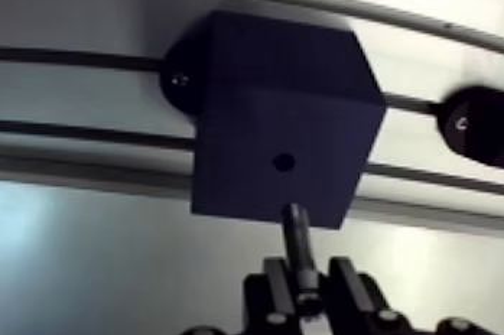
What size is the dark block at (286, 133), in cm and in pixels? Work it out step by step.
True size: about 9.6 cm
Opposite edges: (278, 220), (298, 25)
Apparent size = sqrt((298 - 278)^2 + (220 - 25)^2) = 196 px
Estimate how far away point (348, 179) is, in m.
0.25
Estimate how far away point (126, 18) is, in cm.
26.3
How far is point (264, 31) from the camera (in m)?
0.25
